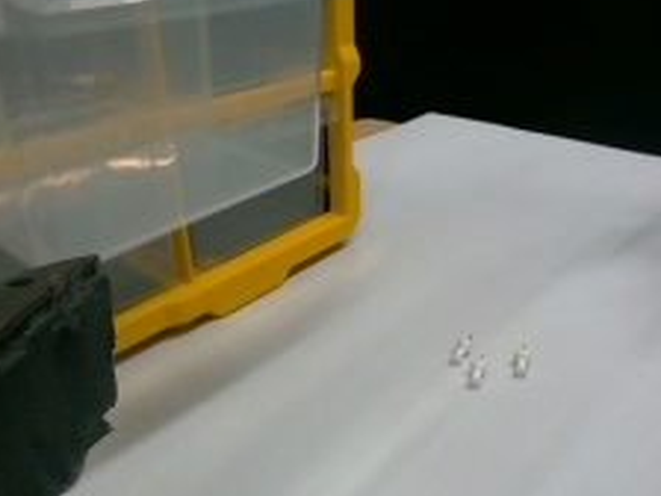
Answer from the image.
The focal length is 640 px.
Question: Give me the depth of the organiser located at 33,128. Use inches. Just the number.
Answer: 6.6

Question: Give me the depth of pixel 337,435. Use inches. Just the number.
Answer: 11.1

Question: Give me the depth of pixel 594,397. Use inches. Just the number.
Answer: 11.7

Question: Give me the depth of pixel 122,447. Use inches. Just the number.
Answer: 11.0

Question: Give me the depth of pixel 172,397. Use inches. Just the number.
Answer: 12.2

